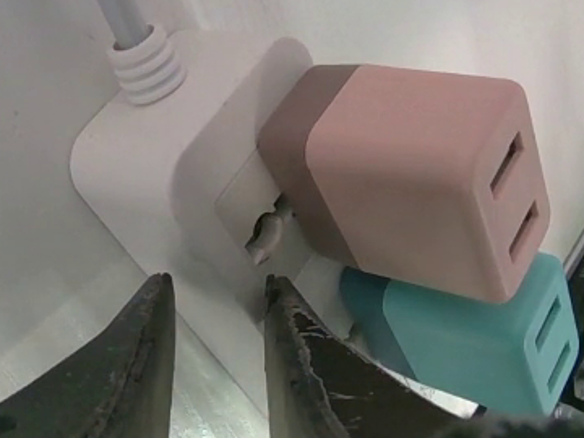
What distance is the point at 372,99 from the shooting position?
0.430 ft

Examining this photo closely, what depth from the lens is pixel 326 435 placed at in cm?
6.8

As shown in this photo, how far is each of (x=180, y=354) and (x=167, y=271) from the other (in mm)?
34

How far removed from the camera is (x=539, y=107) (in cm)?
33.4

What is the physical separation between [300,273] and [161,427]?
56mm

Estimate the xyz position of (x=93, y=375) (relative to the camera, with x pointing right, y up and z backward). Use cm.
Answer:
(-2.6, -2.0, -8.9)

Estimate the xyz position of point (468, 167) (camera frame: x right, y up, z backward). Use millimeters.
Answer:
(28, 8, -115)

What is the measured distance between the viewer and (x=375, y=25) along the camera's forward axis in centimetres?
21.8

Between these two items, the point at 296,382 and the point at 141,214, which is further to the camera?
the point at 141,214

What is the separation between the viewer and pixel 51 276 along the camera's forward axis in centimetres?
14.2

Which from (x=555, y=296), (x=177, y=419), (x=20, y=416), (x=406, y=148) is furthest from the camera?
(x=177, y=419)

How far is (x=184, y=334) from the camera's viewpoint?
17.7 centimetres

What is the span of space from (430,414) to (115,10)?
0.313 ft

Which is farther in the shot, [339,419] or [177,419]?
[177,419]

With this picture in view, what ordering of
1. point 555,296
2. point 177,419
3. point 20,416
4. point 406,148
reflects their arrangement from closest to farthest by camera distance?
point 20,416
point 406,148
point 555,296
point 177,419

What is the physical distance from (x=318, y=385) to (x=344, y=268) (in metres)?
0.09

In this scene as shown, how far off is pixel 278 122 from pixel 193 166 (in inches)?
0.78

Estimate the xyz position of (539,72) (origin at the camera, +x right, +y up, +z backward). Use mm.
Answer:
(111, 67, -326)

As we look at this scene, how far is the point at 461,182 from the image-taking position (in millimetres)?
116

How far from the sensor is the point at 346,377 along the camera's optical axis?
9.1 centimetres

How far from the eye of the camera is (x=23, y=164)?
132mm

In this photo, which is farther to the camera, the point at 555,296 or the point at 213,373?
the point at 213,373

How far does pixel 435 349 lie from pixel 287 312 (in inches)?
2.31
